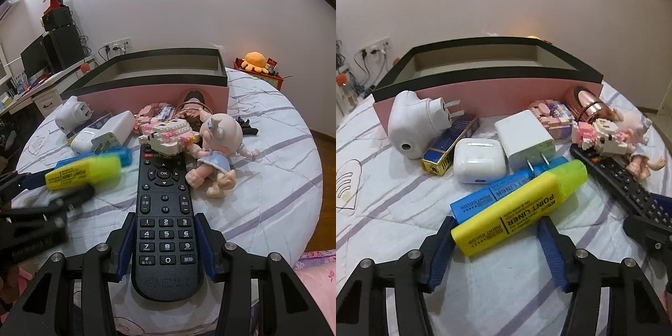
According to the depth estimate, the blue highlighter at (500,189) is 12.0 cm from the camera.
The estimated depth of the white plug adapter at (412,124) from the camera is 12.5 cm.
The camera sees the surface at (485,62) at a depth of 32.3 cm.
